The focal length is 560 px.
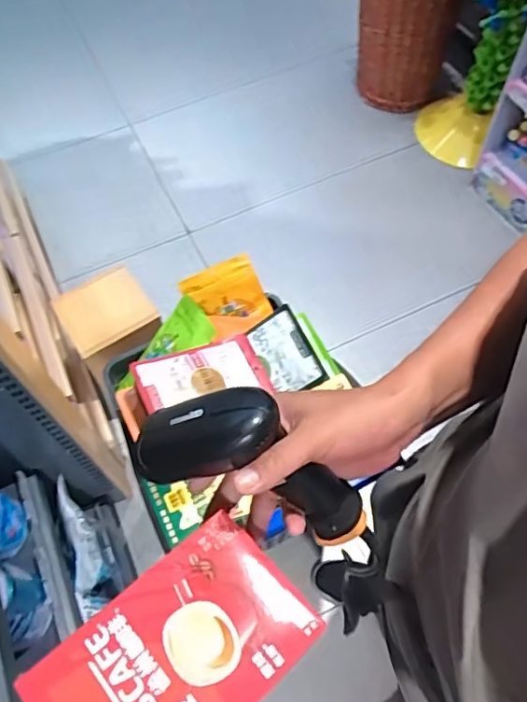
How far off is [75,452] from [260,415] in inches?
33.48

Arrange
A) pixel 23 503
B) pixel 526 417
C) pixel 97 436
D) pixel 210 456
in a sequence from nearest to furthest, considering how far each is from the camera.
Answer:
1. pixel 526 417
2. pixel 210 456
3. pixel 23 503
4. pixel 97 436

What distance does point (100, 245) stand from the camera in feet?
5.877

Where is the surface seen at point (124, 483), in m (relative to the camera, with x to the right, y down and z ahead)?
(-0.355, 0.336, 1.434)

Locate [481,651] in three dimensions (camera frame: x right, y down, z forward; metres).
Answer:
(0.129, 0.178, 0.338)

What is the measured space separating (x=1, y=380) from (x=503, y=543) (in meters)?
0.724

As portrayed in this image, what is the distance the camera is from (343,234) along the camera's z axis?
6.390 feet

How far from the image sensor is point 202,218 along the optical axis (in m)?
2.031

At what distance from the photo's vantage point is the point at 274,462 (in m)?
0.355

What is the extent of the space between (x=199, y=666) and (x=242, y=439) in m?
0.132

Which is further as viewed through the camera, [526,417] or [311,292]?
[311,292]

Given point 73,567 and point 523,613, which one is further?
point 73,567

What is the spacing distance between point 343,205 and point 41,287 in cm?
104.2

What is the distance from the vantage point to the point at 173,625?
33.8 cm

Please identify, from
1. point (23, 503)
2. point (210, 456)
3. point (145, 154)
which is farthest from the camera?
point (145, 154)

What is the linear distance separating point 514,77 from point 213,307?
3.508ft

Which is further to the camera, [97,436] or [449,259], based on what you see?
[449,259]

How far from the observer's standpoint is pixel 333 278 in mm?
1964

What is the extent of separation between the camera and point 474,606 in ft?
1.110

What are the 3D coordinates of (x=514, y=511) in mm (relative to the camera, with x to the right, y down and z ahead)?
(132, 84, 300)

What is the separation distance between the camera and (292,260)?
193.3 cm

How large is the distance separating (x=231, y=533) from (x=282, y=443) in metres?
0.069

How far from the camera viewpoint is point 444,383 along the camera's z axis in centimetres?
40.5
